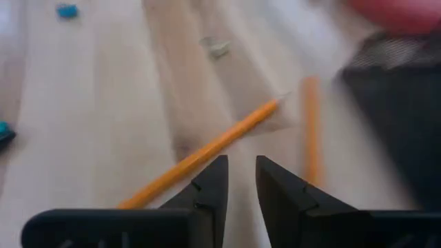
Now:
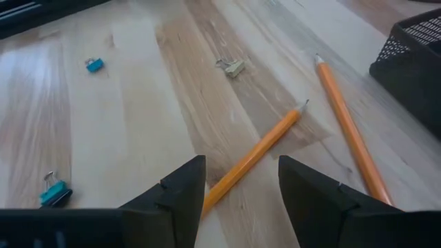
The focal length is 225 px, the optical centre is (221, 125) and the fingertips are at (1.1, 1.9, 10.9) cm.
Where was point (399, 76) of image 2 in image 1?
[364, 81]
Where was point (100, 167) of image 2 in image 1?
[57, 115]
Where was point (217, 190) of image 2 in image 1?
[185, 164]
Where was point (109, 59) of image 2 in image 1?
[84, 8]
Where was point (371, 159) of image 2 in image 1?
[323, 152]
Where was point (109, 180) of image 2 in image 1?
[65, 130]
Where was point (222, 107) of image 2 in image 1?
[200, 81]
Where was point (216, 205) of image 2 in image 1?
[182, 179]
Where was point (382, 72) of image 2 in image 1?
[351, 76]
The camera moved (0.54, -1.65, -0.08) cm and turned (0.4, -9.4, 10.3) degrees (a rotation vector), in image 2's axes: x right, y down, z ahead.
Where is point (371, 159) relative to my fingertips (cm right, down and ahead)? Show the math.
In image 1: (323, 152)
Lens distortion: small
With the camera's turn undone = (323, 152) rotated by (-0.4, 9.4, -10.3) degrees = (375, 132)
Disparity in y = 132 - 159 = -27 px
Pixels from centre = 132 - 125 = 7 px
Depth = (focal length · move down - pixels from centre · move ahead) / disparity = (225 · (-1.65) - 7 · (-0.08)) / (-27) = (-371.25 - (-0.56)) / (-27) = -370.69 / (-27) = 13.7 cm
Right of the camera = (x - centre x) · depth / focal length = (371 - 221) · 13.7 / 225 = 9.1 cm
Down from the camera = (y - centre y) · depth / focal length = (159 - 125) · 13.7 / 225 = 2.1 cm
Offset = (right, down, depth) - fingertips = (9.1, 2.1, 13.7) - (1.1, 1.9, 10.9) = (8.0, 0.2, 2.8) cm
Would the fingertips close on that exact spot? no
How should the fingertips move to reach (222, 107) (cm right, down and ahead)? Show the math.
In image 1: (200, 81)
Lens distortion: small
With the camera's turn undone = (200, 81) rotated by (-0.4, 9.4, -10.3) degrees = (229, 84)
Disparity in y = 84 - 107 = -23 px
Pixels from centre = 84 - 125 = -41 px
Depth = (focal length · move down - pixels from centre · move ahead) / disparity = (225 · (-1.65) - (-41) · (-0.08)) / (-23) = (-371.25 - 3.28) / (-23) = -374.53 / (-23) = 16.3 cm
Right of the camera = (x - centre x) · depth / focal length = (222 - 221) · 16.3 / 225 = 0.1 cm
Down from the camera = (y - centre y) · depth / focal length = (107 - 125) · 16.3 / 225 = -1.3 cm
Offset = (right, down, depth) - fingertips = (0.1, -1.3, 16.3) - (1.1, 1.9, 10.9) = (-1.0, -3.2, 5.4) cm
Would the fingertips close on that exact spot? no
